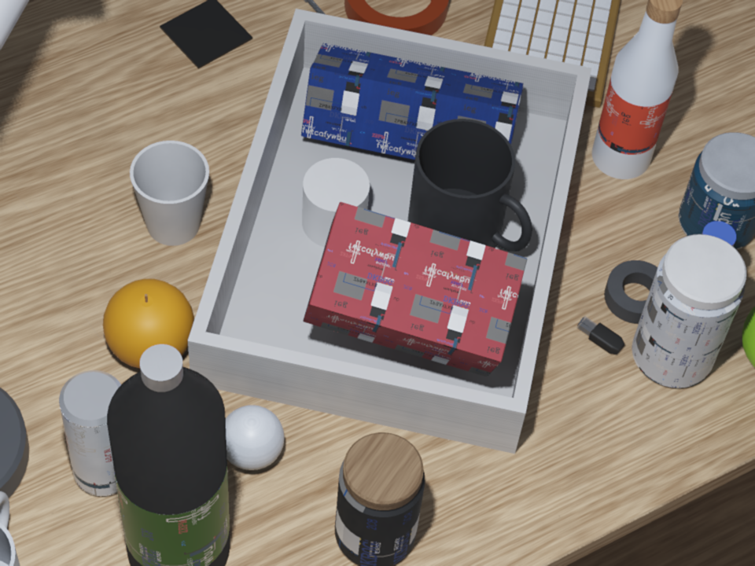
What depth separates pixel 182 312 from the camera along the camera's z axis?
154.0cm

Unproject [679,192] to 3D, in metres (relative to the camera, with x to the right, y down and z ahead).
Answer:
(0.300, -0.090, 1.724)

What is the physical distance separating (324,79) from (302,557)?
466 millimetres

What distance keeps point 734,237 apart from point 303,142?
0.441 metres

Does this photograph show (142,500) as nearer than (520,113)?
Yes

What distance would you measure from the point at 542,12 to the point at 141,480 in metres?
0.770

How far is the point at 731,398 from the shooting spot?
5.240 ft

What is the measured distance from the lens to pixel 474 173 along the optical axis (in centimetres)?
167.5

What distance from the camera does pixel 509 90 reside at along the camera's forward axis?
1.680 metres

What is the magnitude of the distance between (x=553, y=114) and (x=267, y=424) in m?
0.481

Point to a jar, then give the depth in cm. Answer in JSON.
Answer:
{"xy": [379, 499], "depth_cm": 138.0}

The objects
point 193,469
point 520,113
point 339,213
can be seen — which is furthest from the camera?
point 520,113

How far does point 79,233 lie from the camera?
165.7cm

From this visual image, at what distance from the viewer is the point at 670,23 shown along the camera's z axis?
61.47 inches

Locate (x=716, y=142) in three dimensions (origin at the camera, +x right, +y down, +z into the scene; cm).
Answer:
(32.0, -13.2, 163.2)

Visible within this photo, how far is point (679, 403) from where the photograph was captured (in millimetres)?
1591

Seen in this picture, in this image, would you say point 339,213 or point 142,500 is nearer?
point 142,500

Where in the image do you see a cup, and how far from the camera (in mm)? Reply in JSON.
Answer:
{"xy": [170, 182], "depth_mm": 1656}

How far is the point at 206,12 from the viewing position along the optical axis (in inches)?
71.42
